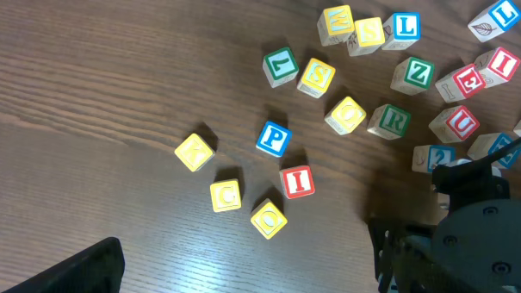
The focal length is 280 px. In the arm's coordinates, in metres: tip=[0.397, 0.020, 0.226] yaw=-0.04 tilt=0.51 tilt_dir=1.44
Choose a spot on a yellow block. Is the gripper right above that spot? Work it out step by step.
Yellow block: at (224, 190)
Spot straight below the gripper: (244, 194)
Offset right in the image ≈ -0.022 m
Offset up in the image ≈ 0.008 m
Image right, in the arm's axes = (cos(yaw), sin(yaw)) = (cos(-0.04), sin(-0.04)) = (0.999, -0.040)
Image up, in the arm's axes = (-sin(yaw), cos(yaw)) = (0.040, 0.999)
Move = offset right × image right + offset up × image up = -0.022 × (0.999, -0.040) + 0.008 × (0.040, 0.999) = (-0.022, 0.009) m
Goal = tip + move = (0.397, 0.020) + (-0.022, 0.009) = (0.375, 0.029) m
Length of the move = √((-0.022)² + 0.009²) = 0.024 m
Lined up (within 0.02 m)? 0.024 ≥ 0.02, so no
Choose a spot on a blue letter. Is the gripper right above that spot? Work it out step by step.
Blue letter: at (276, 134)
Spot straight below the gripper: (244, 194)
Offset right in the image ≈ 0.032 m
Offset up in the image ≈ 0.066 m
Image right, in the arm's axes = (cos(yaw), sin(yaw)) = (cos(-0.04), sin(-0.04)) = (0.999, -0.040)
Image up, in the arm's axes = (-sin(yaw), cos(yaw)) = (0.040, 0.999)
Move = offset right × image right + offset up × image up = 0.032 × (0.999, -0.040) + 0.066 × (0.040, 0.999) = (0.035, 0.065) m
Goal = tip + move = (0.397, 0.020) + (0.035, 0.065) = (0.432, 0.085) m
Length of the move = √(0.035² + 0.065²) = 0.074 m
Lined up (within 0.02 m)? 0.074 ≥ 0.02, so no
